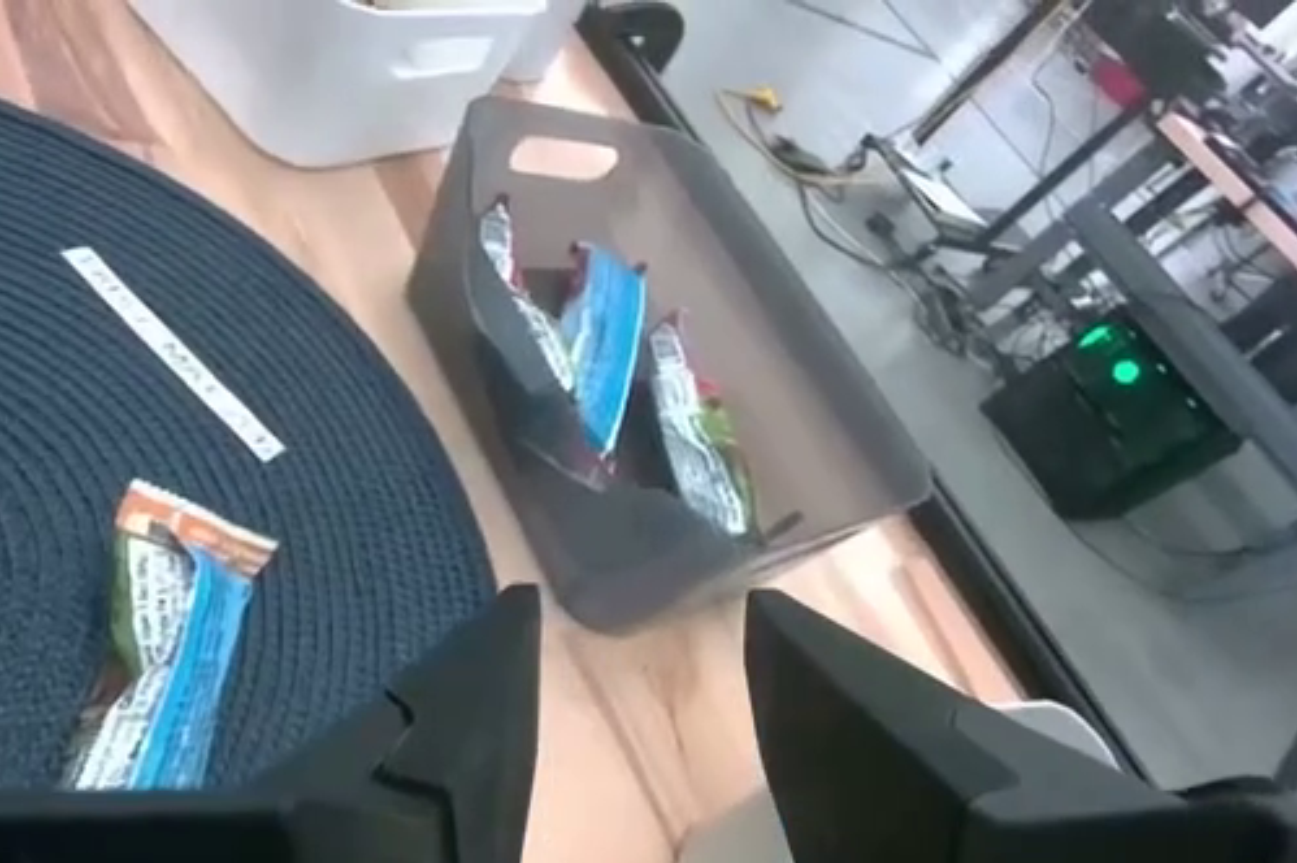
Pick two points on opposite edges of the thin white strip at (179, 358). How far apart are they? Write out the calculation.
Real size ≈ 9.7 cm
Edge pixels: (73, 250), (275, 456)
Apparent size = √((275 - 73)² + (456 - 250)²) = 289 px
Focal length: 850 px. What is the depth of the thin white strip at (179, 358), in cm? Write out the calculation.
Depth = focal length · real size / apparent size = 850 · 9.7 / 289 = 28.5 cm
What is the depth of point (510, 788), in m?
0.081
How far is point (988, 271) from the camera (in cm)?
311.2
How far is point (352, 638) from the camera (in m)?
0.251
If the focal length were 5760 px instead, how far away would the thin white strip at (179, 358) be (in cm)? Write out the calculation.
Depth = focal length · real size / apparent size = 5760 · 9.7 / 289 = 193.3 cm
